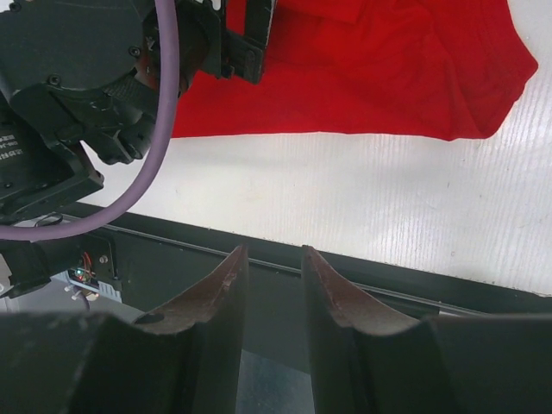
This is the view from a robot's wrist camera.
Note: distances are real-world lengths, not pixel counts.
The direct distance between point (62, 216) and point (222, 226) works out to 35.0 centimetres.
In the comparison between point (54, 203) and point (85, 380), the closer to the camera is point (85, 380).
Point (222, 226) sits 43.4 centimetres from the camera.
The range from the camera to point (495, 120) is 26.8 centimetres.
